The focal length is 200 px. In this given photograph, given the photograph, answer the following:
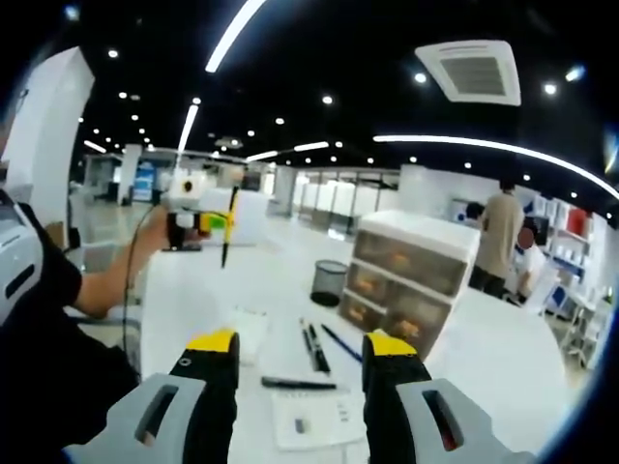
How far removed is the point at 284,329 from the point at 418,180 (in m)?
5.187

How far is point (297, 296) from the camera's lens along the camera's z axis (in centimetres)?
50.5

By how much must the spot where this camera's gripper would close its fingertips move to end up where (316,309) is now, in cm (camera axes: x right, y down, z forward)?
(1.7, 10.6, 32.5)

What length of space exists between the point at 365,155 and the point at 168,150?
17.884 feet

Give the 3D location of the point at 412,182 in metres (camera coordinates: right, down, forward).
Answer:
(2.684, -1.431, 4.468)

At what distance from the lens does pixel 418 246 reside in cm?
28.8

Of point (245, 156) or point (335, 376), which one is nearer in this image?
point (335, 376)

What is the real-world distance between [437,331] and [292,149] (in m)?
5.111

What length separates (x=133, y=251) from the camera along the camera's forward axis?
0.305 meters

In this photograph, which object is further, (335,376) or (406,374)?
(335,376)

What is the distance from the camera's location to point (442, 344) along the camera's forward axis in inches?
13.06

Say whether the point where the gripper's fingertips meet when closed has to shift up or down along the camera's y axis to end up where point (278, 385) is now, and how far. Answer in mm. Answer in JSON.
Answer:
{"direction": "down", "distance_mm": 137}

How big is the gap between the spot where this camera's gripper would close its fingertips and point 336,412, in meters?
0.163

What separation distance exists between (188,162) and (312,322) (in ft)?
18.961

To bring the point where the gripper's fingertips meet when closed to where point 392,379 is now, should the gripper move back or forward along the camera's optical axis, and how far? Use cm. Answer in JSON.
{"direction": "back", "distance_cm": 6.6}

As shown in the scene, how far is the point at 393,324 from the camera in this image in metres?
0.320

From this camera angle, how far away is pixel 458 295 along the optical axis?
254 millimetres

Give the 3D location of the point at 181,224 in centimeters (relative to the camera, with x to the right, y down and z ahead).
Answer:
(-20.5, -2.5, 29.7)

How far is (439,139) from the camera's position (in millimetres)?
2556

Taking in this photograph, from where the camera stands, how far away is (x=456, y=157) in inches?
135.05

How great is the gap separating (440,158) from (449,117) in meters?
1.973

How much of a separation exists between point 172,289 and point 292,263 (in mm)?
445

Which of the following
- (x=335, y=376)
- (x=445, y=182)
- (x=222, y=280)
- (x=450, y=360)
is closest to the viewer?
(x=335, y=376)

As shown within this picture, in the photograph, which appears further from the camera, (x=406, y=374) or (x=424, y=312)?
(x=424, y=312)

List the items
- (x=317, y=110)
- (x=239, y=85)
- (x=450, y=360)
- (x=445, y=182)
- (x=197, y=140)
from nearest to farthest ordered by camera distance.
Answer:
(x=450, y=360) < (x=239, y=85) < (x=317, y=110) < (x=445, y=182) < (x=197, y=140)

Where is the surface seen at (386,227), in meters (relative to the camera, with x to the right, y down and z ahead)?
(0.141, -0.021, 0.335)

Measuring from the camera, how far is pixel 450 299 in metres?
0.242
